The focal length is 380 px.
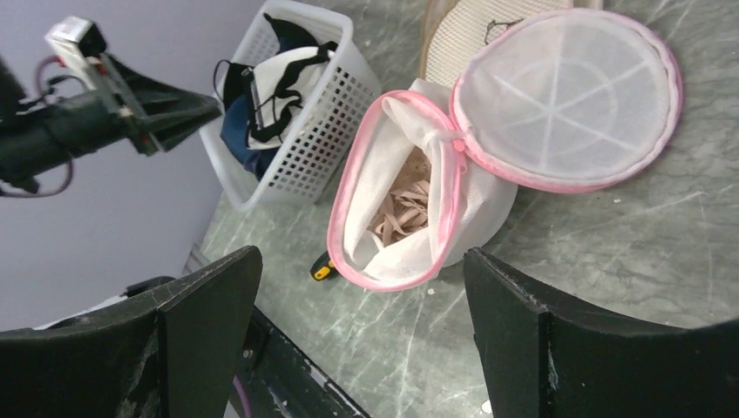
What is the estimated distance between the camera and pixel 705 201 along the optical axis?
0.772 ft

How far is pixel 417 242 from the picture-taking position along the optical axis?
303mm

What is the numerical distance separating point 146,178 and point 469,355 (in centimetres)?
68.3

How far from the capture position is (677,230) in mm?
241

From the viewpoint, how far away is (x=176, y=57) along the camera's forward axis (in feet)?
2.349

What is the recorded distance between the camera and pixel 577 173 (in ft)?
0.867

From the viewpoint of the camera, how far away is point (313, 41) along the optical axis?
57.2 centimetres

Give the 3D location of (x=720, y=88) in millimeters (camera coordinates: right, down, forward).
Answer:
(228, -79, 248)

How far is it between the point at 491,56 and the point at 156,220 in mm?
699

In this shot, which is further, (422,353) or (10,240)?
(10,240)

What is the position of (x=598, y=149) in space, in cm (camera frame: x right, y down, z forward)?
(16.3, -4.3, 27.6)

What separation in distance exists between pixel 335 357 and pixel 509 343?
35.8 centimetres

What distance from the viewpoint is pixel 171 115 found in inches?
15.81

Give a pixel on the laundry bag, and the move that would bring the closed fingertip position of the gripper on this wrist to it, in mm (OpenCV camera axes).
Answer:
[475,205], offset (77, -20, 125)

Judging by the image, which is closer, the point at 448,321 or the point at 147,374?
the point at 147,374

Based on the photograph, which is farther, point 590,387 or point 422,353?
point 422,353

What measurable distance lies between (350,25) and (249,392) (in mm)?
476

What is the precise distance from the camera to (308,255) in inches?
20.10
